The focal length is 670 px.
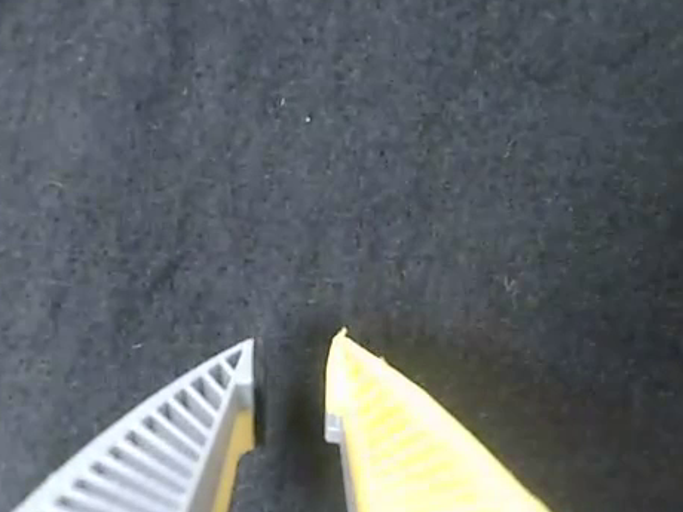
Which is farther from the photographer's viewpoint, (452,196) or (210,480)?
(452,196)

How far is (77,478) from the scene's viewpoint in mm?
89

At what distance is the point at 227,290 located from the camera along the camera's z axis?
5.33 inches

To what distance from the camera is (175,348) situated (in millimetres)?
133

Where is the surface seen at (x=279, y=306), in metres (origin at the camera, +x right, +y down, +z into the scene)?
(-0.012, 0.010, 0.135)

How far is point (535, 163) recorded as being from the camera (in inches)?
5.46

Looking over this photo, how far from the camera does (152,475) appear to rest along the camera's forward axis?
0.090m

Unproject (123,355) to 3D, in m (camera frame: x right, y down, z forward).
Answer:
(-0.044, 0.020, 0.133)

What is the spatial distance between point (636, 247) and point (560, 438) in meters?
0.041

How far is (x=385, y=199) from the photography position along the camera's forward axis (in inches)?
5.41

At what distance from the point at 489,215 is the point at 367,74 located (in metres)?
0.038

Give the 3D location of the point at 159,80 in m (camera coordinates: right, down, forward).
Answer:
(-0.038, -0.037, 0.139)

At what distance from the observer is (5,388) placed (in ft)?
0.440

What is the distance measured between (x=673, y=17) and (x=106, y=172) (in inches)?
4.80

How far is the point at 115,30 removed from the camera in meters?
0.140

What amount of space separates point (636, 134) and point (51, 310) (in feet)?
0.408

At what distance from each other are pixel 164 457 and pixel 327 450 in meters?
0.045

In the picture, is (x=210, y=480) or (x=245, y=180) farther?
(x=245, y=180)

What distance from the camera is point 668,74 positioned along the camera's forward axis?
0.464ft

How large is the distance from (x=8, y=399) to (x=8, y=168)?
1.89 inches

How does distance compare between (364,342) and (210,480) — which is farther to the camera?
(364,342)
